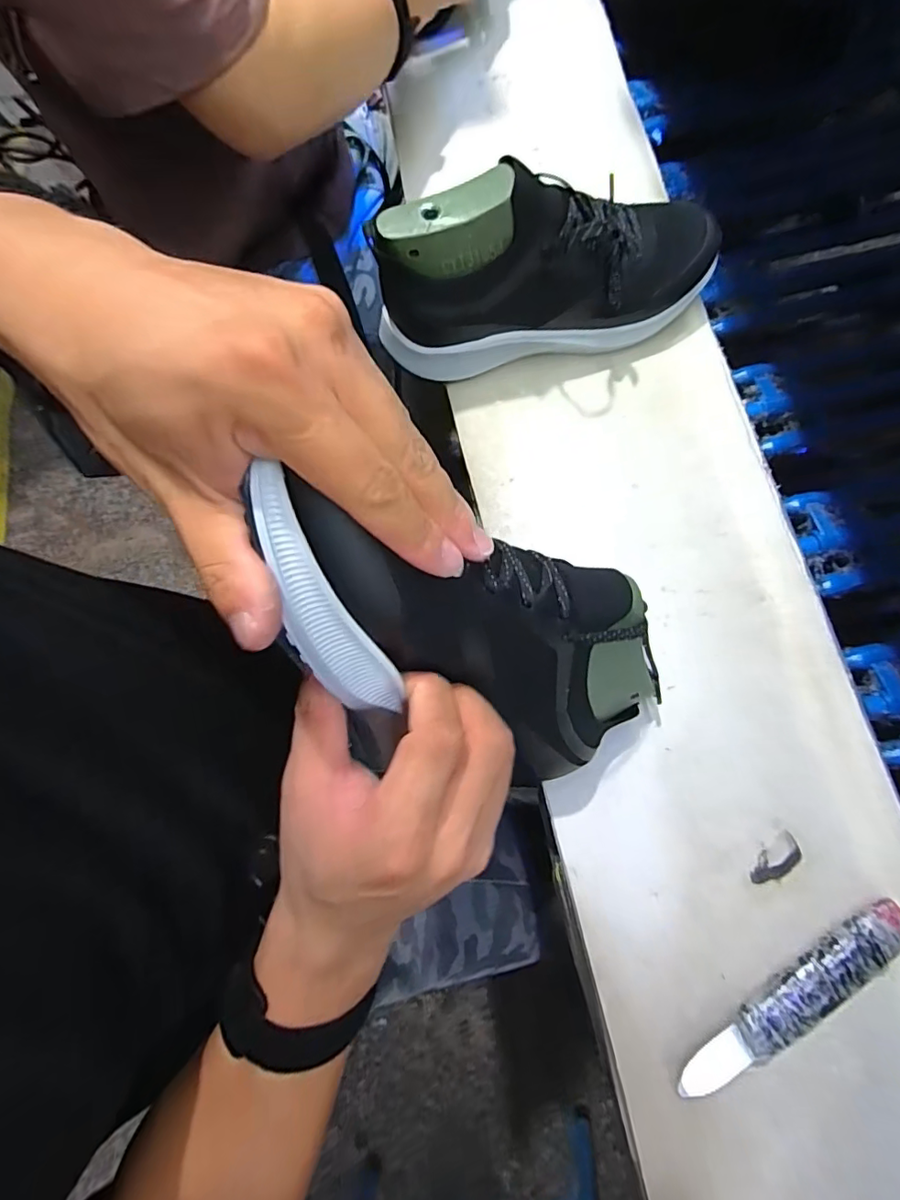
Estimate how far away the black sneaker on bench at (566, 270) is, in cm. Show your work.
Edges: (379, 288), (715, 223)
Physical span ≈ 26.2 cm
Span in pixels = √((715 − 379)² + (288 − 223)²) = 342 px
Focal length ≈ 520 px
Distance from the camera = focal length × physical span ÷ span in pixels = 520 × 26.2 ÷ 342 = 39.8 cm
